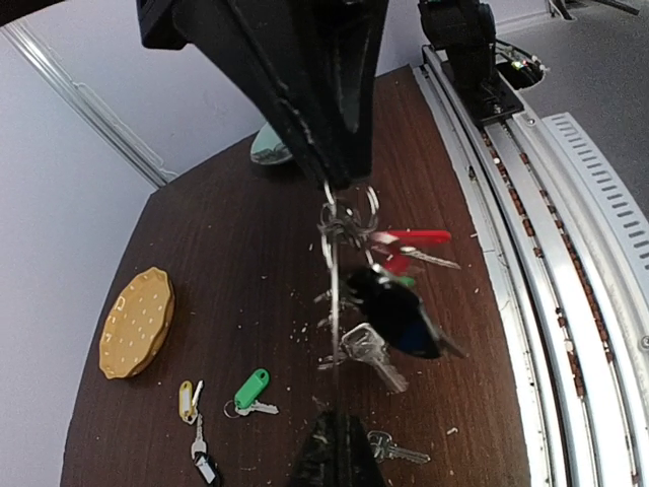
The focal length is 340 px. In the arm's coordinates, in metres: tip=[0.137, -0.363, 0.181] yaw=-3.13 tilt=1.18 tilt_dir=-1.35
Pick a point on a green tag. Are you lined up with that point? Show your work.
Green tag: pixel (258, 380)
Where the gripper would land if lowered vertically: (444, 459)
Gap right in the image ≈ -0.173 m
Gap up in the image ≈ 0.087 m
Image right, in the arm's axes = (cos(yaw), sin(yaw)) = (cos(-3.13), sin(-3.13)) = (-1.000, -0.012)
Image up, in the arm's axes = (-sin(yaw), cos(yaw)) = (0.012, -1.000)
Move = gap right * image right + gap up * image up = -0.173 * (-1.000, -0.012) + 0.087 * (0.012, -1.000) = (0.174, -0.085) m
New position = tip + move = (0.137, -0.363) + (0.174, -0.085) = (0.311, -0.448) m
Length of the move = sqrt(0.174^2 + (-0.085)^2) = 0.194 m
Lined up (within 0.02 m)? 0.194 >= 0.02, so no
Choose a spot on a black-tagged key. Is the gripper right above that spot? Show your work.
Black-tagged key: pixel (204, 462)
Where the gripper would land if lowered vertically: (444, 459)
Gap right in the image ≈ -0.235 m
Gap up in the image ≈ 0.000 m
Image right, in the arm's axes = (cos(yaw), sin(yaw)) = (cos(-3.13), sin(-3.13)) = (-1.000, -0.012)
Image up, in the arm's axes = (-sin(yaw), cos(yaw)) = (0.012, -1.000)
Move = gap right * image right + gap up * image up = -0.235 * (-1.000, -0.012) + 0.000 * (0.012, -1.000) = (0.235, 0.003) m
New position = tip + move = (0.137, -0.363) + (0.235, 0.003) = (0.372, -0.360) m
Length of the move = sqrt(0.235^2 + 0.003^2) = 0.235 m
Lined up (within 0.02 m)? 0.235 >= 0.02, so no
